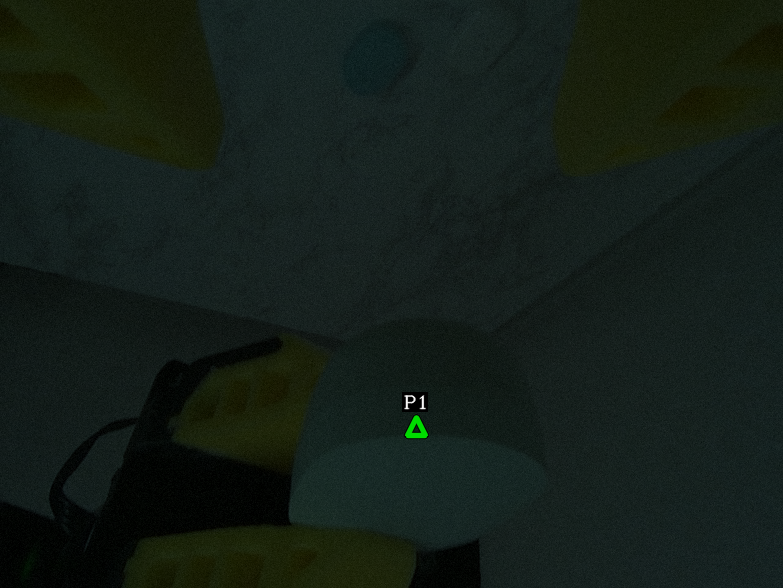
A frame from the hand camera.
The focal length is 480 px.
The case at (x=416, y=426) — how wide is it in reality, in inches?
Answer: The case at (x=416, y=426) is roughly 1.5 inches across.
